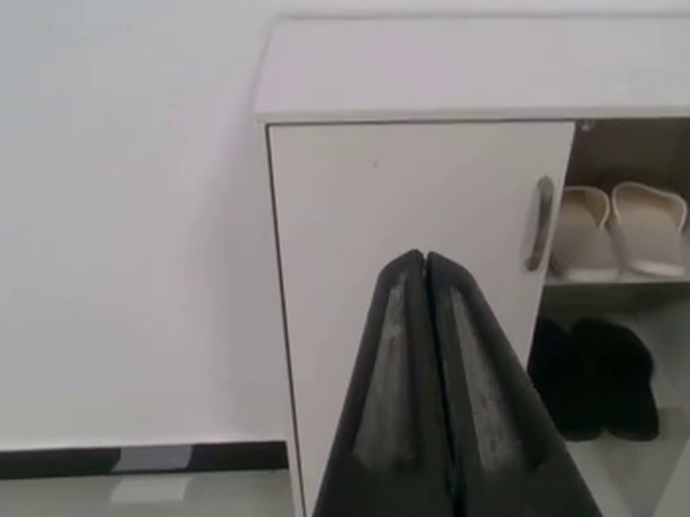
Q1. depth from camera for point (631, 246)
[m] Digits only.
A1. 0.700

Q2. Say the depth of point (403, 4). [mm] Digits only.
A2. 742

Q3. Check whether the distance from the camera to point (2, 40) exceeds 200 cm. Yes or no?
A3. No.

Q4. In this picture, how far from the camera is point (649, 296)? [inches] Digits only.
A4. 35.7

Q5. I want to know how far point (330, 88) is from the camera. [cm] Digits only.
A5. 56.7

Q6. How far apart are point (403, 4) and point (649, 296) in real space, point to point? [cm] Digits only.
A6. 53.0

